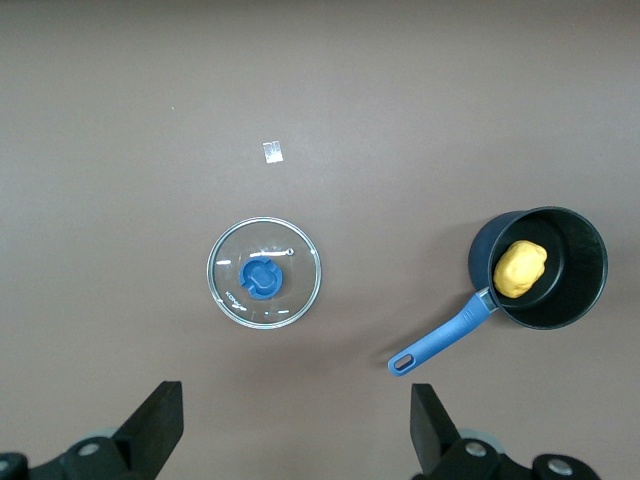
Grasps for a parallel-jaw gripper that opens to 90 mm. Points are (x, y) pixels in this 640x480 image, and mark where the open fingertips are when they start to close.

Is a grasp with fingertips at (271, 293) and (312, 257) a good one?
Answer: No

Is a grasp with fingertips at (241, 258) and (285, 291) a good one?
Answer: Yes

